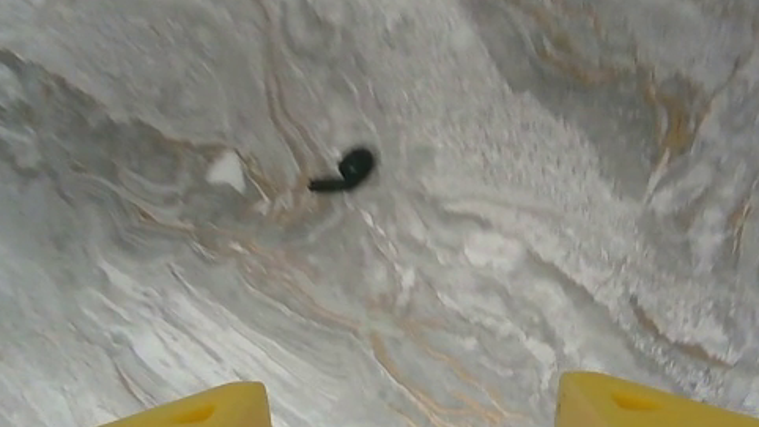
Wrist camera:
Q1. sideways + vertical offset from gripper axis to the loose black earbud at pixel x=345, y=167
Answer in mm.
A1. left by 26 and down by 41

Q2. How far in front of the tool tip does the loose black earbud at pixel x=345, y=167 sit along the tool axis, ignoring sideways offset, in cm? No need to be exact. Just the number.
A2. 17

